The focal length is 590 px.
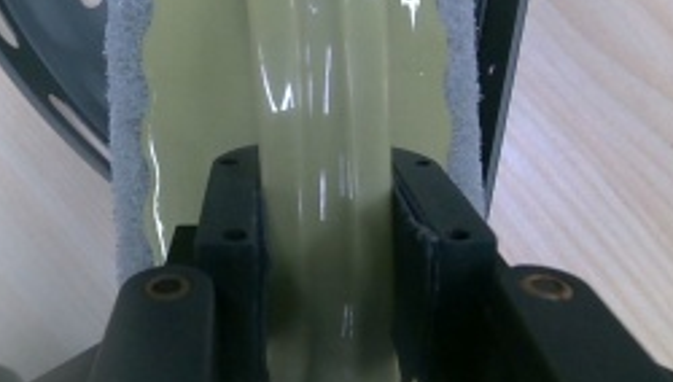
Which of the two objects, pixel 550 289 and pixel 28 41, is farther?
pixel 28 41

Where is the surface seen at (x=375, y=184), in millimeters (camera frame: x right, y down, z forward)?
(5, -1, 89)

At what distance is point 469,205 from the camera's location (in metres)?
0.086

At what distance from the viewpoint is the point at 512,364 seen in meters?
0.072

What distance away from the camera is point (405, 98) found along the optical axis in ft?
0.367

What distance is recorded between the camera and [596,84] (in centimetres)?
24.0

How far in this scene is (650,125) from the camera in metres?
0.245

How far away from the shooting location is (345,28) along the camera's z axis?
3.39 inches

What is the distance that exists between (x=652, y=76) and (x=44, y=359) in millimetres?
268

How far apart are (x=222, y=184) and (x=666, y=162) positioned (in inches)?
8.62

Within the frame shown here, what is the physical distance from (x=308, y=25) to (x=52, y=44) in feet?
0.538

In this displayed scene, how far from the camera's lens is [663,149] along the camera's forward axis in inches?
9.74

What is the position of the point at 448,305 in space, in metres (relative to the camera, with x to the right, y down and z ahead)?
(0.014, 0.015, 0.080)

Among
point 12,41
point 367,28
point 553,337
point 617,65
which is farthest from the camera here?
point 617,65

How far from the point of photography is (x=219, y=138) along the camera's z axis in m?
0.103

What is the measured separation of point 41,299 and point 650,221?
24.7 cm

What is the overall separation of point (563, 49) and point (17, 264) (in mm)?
232

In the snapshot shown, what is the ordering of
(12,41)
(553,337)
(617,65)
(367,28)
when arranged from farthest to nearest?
(617,65) → (12,41) → (367,28) → (553,337)

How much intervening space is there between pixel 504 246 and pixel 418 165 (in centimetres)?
16.0

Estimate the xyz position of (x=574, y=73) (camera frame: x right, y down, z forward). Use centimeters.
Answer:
(9.2, -4.6, 23.8)

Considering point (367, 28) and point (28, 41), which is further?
point (28, 41)

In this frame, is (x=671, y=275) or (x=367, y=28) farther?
(x=671, y=275)

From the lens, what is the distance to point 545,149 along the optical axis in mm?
242
